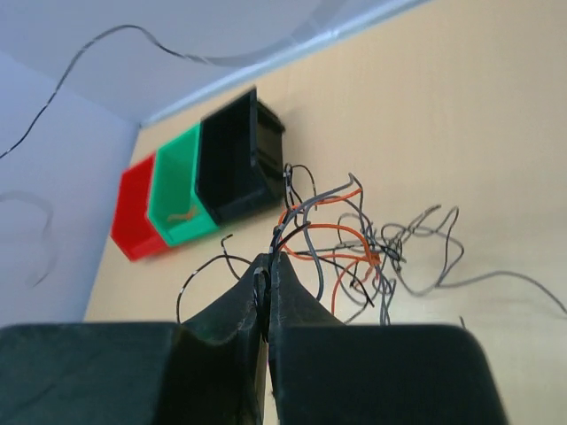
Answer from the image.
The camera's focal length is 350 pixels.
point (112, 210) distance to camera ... 89.4 cm
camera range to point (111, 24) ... 63.6 cm
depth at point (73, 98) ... 83.7 cm
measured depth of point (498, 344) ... 29.4 cm
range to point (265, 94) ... 62.7 cm
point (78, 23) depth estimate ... 64.4 cm
